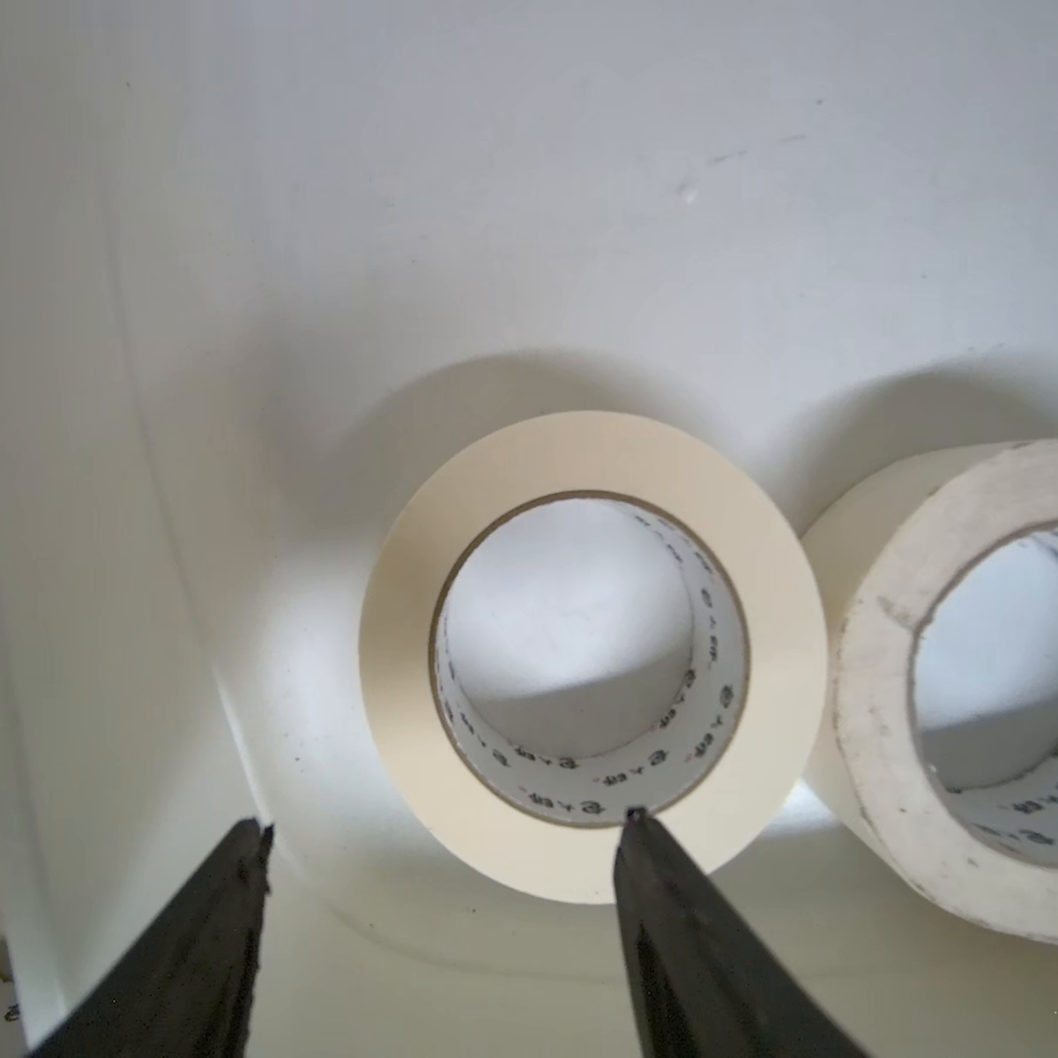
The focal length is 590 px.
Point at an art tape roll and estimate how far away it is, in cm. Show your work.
Position in the image: (522, 809)
Edge pixels: (369, 724), (813, 583)
Apparent size = sqrt((813 - 369)^2 + (724 - 583)^2) = 466 px
Actual size ≈ 11.5 cm
Distance from the camera = focal length * actual size / apparent size = 590 * 11.5 / 466 = 14.6 cm
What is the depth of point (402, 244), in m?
0.184
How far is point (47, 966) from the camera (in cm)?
10.5
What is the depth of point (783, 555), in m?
0.144
